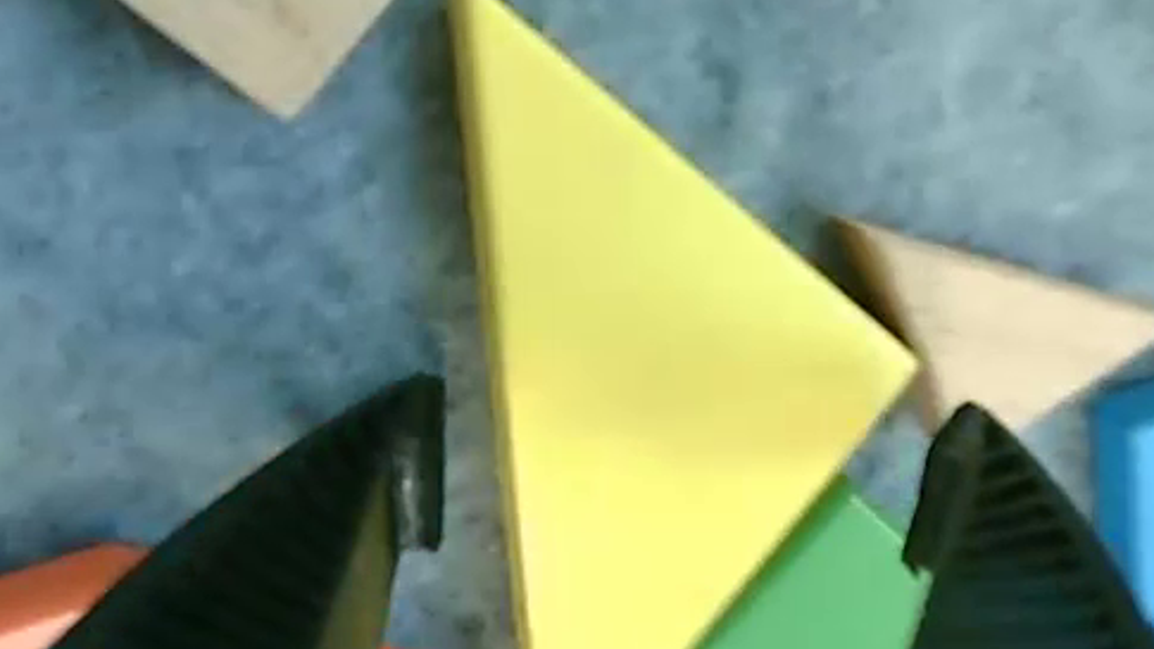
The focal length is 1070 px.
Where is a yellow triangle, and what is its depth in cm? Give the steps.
Location: (688, 381)
Edge pixels: (493, 385), (892, 342)
Apparent span = sqrt((892 - 493)**2 + (385 - 342)**2) = 401 px
Real span ~ 4.6 cm
Distance = focal length * real span / apparent span = 1070 * 4.6 / 401 = 12.3 cm
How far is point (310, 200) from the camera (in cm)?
10.7
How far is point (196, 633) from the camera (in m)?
0.085
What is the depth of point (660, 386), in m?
0.114
